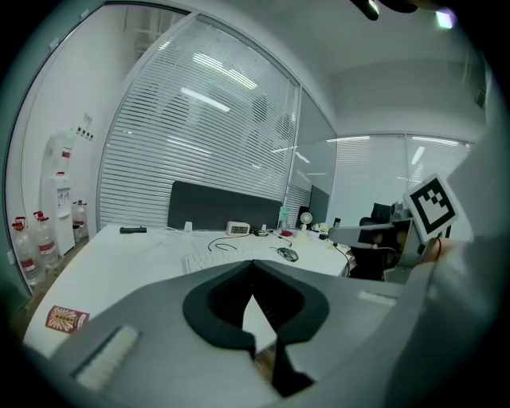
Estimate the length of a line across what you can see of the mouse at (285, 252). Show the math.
True size ≈ 11.6 cm
Endpoints: (276, 248), (298, 259)
Size in the image = √((298 − 276)² + (259 − 248)²) = 25 px
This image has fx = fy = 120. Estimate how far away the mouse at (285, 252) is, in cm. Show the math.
Depth = focal length × true size / size in the image = 120 × 11.6 / 25 = 55.7 cm
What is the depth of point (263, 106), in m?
0.802
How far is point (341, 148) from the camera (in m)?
1.798
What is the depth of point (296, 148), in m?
1.100
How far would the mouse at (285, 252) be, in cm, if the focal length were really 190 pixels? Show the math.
Depth = focal length × true size / size in the image = 190 × 11.6 / 25 = 88.2 cm
